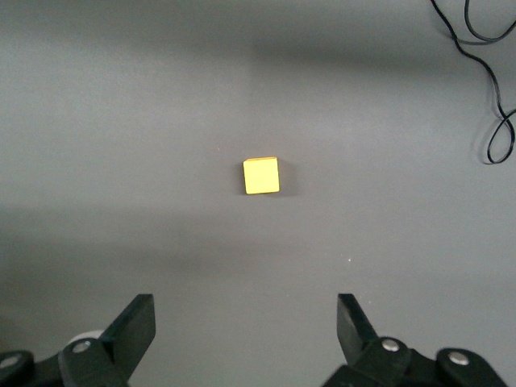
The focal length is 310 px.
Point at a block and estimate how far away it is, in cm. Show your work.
Position in the image: (260, 171)
Endpoints: (260, 158), (263, 193)
Apparent size = √((263 - 260)² + (193 - 158)²) = 35 px
Actual size ≈ 5.2 cm
Depth = focal length · actual size / apparent size = 310 · 5.2 / 35 = 46.1 cm
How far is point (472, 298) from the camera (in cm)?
53.5
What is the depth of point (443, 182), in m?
0.50
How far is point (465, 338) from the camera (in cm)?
54.7
